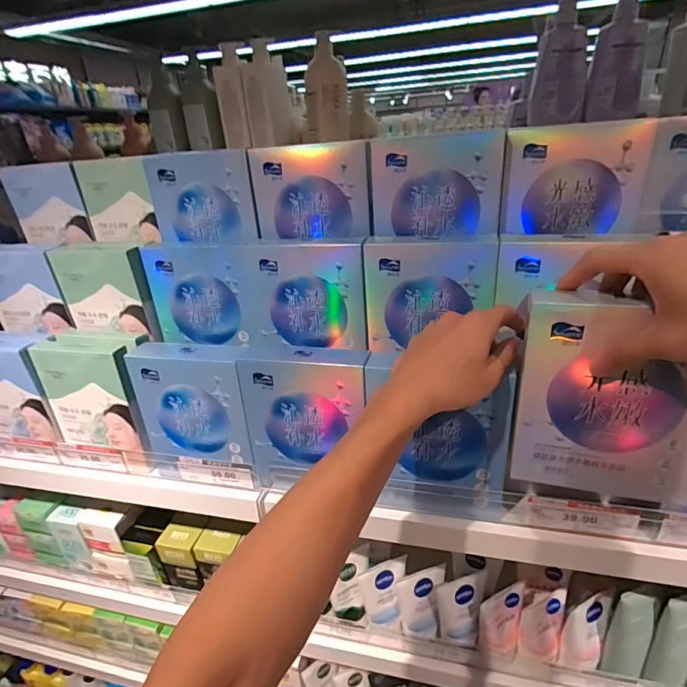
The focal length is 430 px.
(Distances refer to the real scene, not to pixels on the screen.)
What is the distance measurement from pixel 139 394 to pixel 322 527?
32.5 cm

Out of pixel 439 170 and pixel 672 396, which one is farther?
pixel 439 170

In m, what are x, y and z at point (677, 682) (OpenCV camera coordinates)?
(0.407, 0.414, 0.504)

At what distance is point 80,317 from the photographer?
23.66 inches

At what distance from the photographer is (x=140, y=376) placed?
0.505m

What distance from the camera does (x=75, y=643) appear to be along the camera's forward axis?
0.911m

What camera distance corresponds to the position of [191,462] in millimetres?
540

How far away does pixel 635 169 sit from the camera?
44.3 centimetres

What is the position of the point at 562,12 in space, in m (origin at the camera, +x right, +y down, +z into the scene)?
(0.380, -0.572, 0.758)

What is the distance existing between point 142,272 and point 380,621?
1.874ft

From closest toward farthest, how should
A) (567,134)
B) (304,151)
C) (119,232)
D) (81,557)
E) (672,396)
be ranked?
(672,396) < (567,134) < (304,151) < (119,232) < (81,557)

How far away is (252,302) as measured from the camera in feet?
1.777

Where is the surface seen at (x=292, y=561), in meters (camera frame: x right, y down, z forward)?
(-0.034, 0.147, 0.286)

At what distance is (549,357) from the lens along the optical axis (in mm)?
347

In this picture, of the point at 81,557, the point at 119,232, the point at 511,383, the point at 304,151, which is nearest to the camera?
the point at 511,383

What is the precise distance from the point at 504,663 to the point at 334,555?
1.463ft

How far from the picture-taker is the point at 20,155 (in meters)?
1.199

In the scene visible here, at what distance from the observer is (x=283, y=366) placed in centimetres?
45.4

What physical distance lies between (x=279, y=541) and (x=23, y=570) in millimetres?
789

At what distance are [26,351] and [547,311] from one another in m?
0.589

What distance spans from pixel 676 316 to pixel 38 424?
71.1 centimetres

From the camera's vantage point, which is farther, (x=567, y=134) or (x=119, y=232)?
(x=119, y=232)

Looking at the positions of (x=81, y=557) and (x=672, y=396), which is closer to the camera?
(x=672, y=396)
